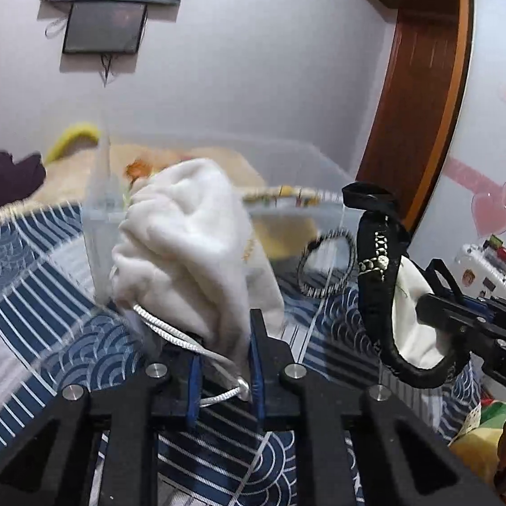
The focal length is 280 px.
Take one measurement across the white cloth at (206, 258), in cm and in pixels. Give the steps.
Physical size ~ 5.9 cm
Opposite edges: (169, 324), (240, 199)
Size in the image = sqrt((240 - 169)**2 + (324 - 199)**2) = 144 px
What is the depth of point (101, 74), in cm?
111.0
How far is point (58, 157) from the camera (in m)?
1.25
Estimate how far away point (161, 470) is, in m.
0.11
